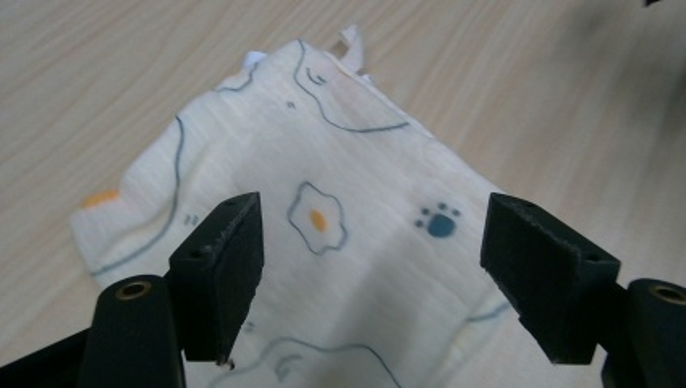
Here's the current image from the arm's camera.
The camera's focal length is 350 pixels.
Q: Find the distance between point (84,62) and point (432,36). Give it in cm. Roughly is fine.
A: 20 cm.
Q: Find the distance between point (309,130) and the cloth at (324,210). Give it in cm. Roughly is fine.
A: 4 cm.
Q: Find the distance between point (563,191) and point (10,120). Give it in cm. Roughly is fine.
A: 28 cm.
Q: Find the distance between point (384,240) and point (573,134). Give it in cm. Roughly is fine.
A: 12 cm.
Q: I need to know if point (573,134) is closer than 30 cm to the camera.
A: Yep.
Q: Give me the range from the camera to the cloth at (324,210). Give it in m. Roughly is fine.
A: 0.15 m.
